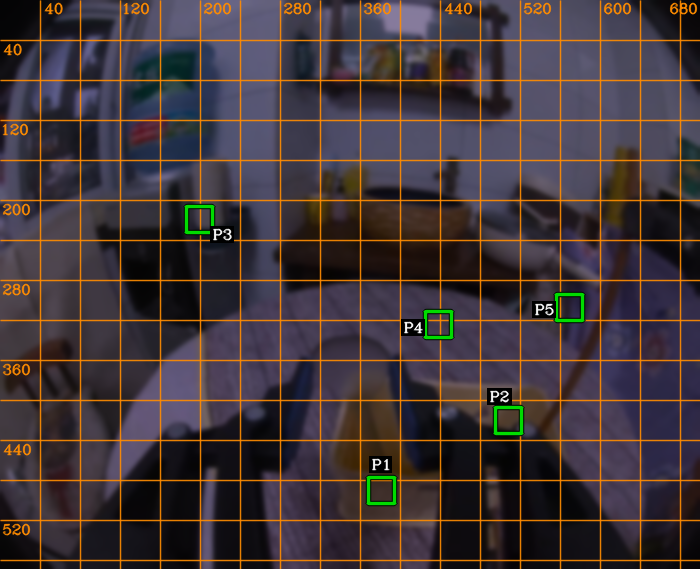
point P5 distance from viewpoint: 0.608 m
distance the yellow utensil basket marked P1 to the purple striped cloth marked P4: 0.381 m
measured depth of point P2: 0.163 m
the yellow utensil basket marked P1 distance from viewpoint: 0.121 m
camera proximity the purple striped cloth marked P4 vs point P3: the purple striped cloth marked P4
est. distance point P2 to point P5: 0.699 m
